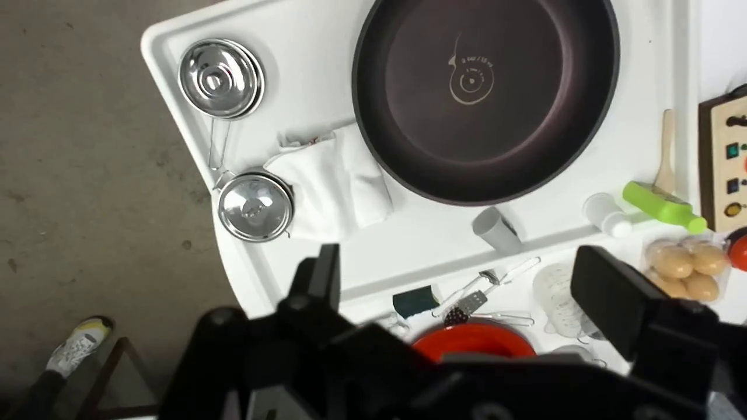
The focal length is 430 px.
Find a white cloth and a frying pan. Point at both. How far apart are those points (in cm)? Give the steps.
White cloth: pixel (330, 170), depth ≈ 56.5 cm
Frying pan: pixel (486, 73), depth ≈ 54.8 cm
Offset in the image plane ≈ 23.5 cm
Depth offset = 56.5 - 54.8 = 1.7 cm
Total distance = √(offset in the image plane² + depth offset²) = √(23.5² + 1.7²) = 23.6 cm
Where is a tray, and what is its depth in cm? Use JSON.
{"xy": [421, 249], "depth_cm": 66.0}
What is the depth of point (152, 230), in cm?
148.6
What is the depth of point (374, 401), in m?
0.083
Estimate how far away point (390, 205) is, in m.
0.613
